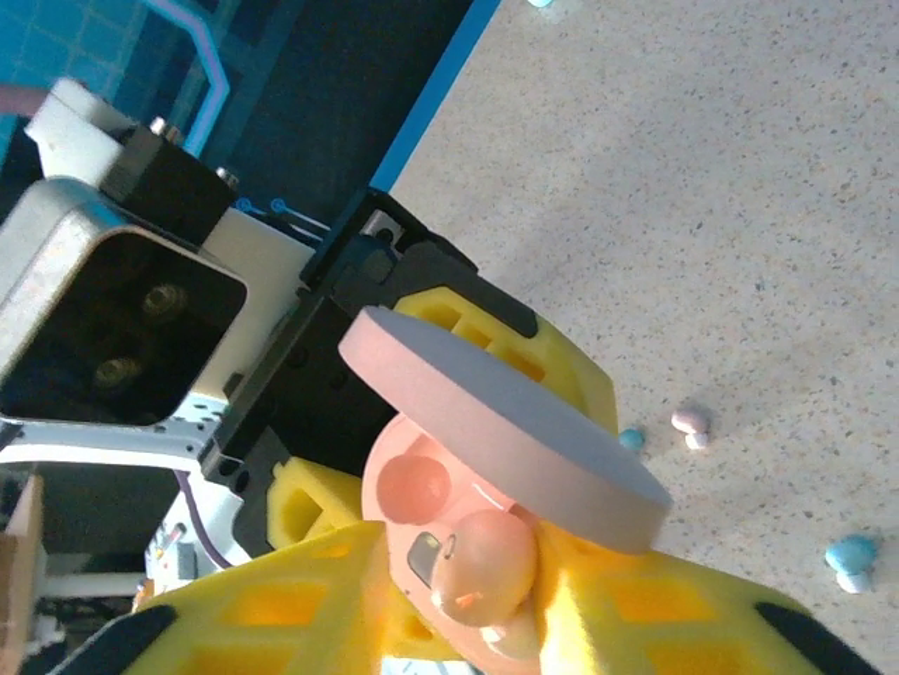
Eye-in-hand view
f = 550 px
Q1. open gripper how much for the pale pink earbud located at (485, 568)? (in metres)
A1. 0.014

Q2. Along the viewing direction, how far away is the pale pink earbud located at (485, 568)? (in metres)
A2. 0.081

